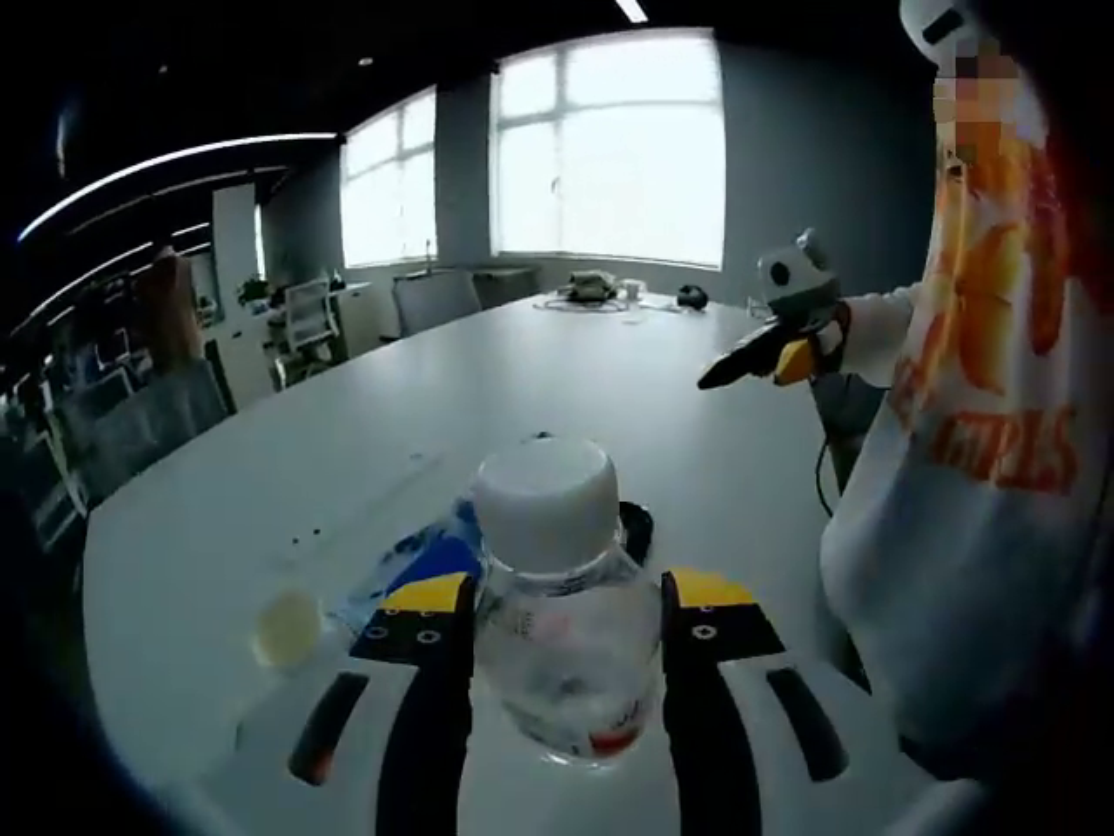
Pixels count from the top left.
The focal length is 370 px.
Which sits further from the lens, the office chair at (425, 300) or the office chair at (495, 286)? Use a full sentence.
Comparing how far the office chair at (495, 286) and the office chair at (425, 300) are from the camera, the farther is the office chair at (495, 286).
